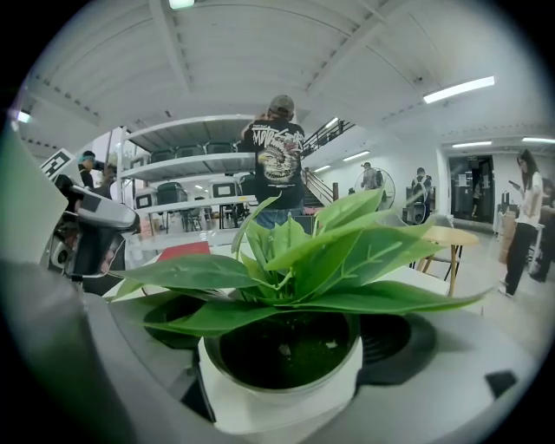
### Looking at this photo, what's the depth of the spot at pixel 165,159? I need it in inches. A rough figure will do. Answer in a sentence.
Seen from the camera, the spot at pixel 165,159 lies at a depth of 42 in.

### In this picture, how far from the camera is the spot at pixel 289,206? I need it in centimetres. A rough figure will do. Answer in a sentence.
The spot at pixel 289,206 is at a depth of 87 cm.

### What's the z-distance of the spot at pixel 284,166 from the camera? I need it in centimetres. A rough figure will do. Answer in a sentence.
In this image, the depth of the spot at pixel 284,166 is roughly 82 cm.

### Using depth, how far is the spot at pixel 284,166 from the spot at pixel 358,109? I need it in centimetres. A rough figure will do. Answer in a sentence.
The actual distance between the spot at pixel 284,166 and the spot at pixel 358,109 is close to 289 cm.

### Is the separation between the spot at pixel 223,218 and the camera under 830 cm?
Yes.

